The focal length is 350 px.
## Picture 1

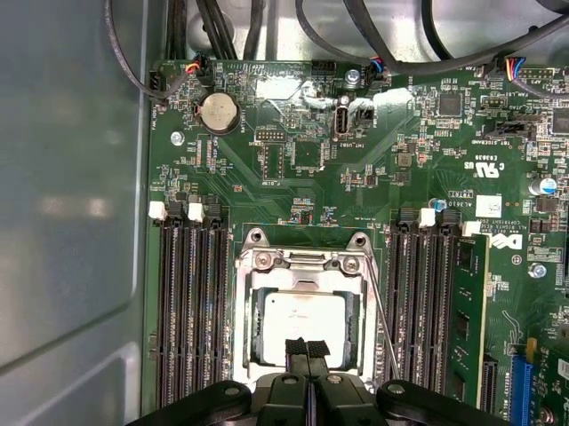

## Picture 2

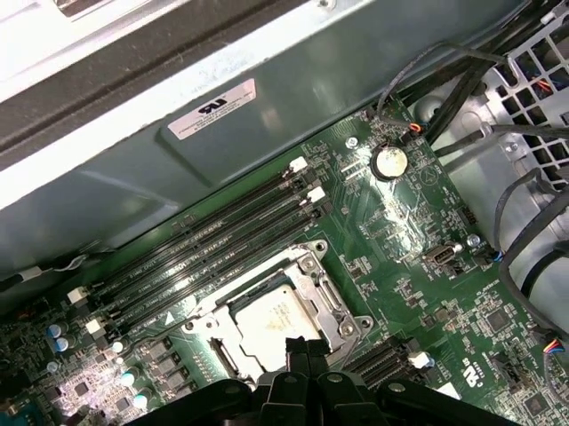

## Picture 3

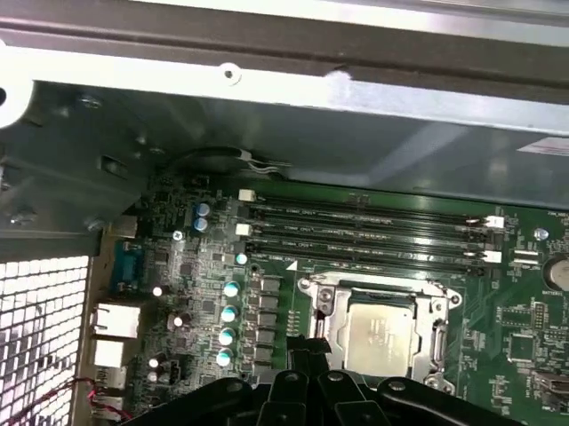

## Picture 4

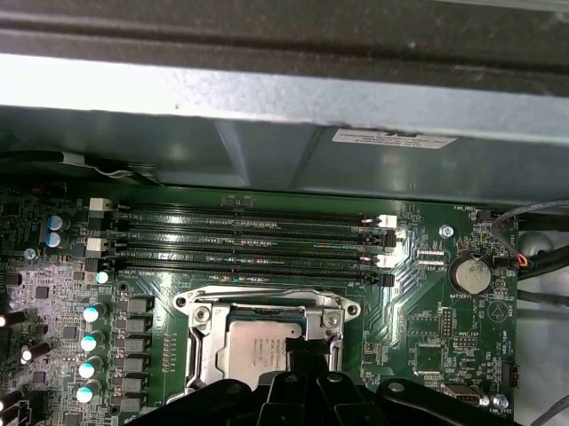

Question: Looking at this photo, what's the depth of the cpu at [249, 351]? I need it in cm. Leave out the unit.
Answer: 18

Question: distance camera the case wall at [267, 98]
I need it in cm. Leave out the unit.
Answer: 5

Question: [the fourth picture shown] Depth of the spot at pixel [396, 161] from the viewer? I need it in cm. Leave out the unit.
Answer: 12

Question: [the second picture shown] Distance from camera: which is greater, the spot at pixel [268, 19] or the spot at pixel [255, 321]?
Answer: spot at pixel [255, 321]

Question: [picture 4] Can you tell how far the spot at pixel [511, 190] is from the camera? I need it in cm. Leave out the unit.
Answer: 16

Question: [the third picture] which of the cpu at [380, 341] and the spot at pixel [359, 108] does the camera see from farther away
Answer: cpu at [380, 341]

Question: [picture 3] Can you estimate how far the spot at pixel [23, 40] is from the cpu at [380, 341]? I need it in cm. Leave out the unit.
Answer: 21

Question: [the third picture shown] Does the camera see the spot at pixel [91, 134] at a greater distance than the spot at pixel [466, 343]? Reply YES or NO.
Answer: NO.

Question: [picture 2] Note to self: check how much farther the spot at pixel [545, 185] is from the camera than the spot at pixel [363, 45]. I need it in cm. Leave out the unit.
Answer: 8

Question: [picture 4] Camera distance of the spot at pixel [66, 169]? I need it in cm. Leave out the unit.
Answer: 17

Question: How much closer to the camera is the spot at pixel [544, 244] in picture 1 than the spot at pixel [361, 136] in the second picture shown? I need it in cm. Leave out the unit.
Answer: 4

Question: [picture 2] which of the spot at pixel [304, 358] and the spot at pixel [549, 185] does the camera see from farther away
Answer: spot at pixel [549, 185]

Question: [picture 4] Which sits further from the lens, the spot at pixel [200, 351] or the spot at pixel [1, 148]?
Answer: spot at pixel [200, 351]

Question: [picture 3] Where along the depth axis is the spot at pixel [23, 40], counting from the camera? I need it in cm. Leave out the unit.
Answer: 8

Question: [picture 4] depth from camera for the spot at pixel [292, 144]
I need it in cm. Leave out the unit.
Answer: 10

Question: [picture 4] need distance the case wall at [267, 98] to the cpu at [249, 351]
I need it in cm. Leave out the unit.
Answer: 16

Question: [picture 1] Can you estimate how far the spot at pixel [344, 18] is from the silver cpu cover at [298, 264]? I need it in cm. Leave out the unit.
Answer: 14

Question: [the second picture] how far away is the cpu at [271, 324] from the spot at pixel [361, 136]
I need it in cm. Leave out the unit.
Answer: 13

